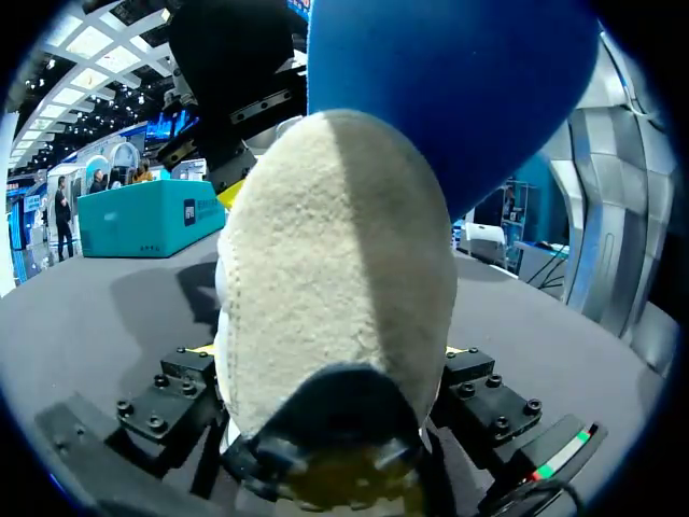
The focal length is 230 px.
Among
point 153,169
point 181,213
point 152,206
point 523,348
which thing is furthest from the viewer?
point 153,169

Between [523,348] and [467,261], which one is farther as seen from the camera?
[467,261]

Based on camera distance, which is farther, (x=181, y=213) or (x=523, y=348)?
(x=181, y=213)

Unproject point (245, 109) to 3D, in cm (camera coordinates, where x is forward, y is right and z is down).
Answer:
(9.9, -5.1, -8.2)

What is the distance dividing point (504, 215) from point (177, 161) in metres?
2.60

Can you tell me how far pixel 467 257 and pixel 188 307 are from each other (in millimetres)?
485

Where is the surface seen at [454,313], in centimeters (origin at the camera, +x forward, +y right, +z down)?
(20.3, 11.8, 5.6)

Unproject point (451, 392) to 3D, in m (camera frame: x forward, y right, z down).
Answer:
(0.068, 0.043, 0.051)

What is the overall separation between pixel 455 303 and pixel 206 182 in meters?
0.57

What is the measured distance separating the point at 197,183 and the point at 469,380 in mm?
555

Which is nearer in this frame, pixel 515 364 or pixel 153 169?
pixel 515 364

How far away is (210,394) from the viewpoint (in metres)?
0.07

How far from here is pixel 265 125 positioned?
11.7 centimetres

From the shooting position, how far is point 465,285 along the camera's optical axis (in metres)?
0.28

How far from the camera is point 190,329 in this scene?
155 mm

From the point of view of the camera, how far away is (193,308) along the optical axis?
0.19m

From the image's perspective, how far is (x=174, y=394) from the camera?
5.3 centimetres

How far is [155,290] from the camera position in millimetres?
209

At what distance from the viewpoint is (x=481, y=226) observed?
1.59 meters

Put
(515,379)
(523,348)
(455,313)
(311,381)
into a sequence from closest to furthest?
(311,381), (515,379), (523,348), (455,313)

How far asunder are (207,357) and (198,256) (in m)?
0.33

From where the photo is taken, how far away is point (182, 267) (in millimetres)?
290

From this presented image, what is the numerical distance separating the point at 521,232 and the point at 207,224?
2346mm
